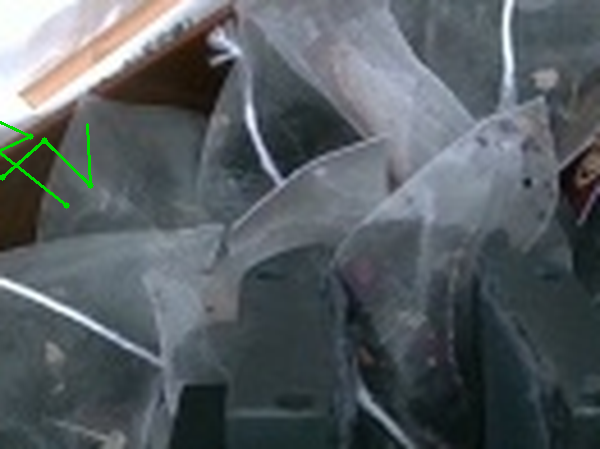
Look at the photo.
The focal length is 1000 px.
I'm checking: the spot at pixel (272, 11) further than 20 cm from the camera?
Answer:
no
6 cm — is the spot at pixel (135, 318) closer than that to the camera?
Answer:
no
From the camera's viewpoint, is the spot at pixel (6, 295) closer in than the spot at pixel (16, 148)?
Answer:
yes
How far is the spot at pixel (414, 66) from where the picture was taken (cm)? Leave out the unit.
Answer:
9.9
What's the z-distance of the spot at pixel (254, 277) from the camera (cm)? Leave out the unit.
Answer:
9.0
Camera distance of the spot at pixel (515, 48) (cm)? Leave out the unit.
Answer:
11.2
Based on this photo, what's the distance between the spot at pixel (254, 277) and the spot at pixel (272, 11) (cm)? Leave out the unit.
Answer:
2.8
